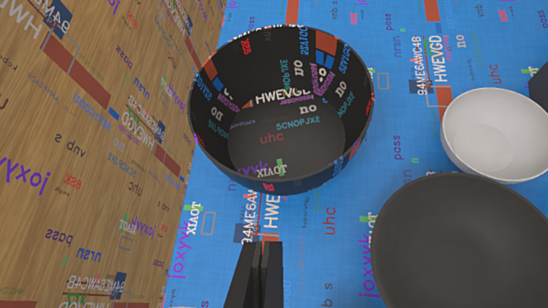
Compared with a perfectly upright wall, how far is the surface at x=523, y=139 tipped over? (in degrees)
Approximately 49 degrees
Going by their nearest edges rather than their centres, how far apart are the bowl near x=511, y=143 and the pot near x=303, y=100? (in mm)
Approximately 77 mm
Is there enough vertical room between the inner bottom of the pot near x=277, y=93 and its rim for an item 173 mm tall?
No
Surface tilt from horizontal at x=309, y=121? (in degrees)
Approximately 0 degrees
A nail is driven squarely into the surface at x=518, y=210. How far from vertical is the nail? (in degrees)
Approximately 62 degrees
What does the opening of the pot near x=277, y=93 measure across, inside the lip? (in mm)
Approximately 168 mm
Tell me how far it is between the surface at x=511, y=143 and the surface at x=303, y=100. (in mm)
Approximately 228 mm
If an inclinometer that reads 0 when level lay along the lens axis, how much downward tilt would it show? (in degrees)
Approximately 64 degrees
